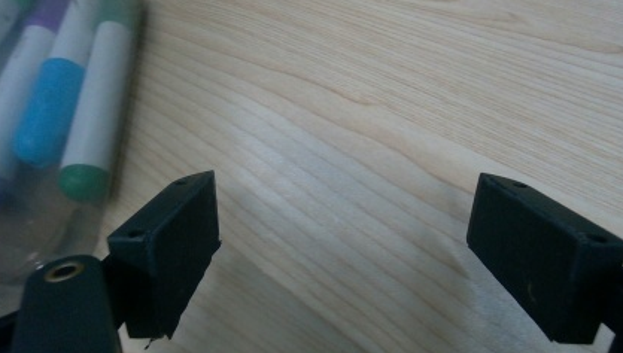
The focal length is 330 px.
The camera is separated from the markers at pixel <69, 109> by 12.6 cm.
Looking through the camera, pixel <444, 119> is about 13.7 cm away.
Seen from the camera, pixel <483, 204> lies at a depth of 8.6 cm.
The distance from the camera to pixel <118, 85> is 13.8 cm.
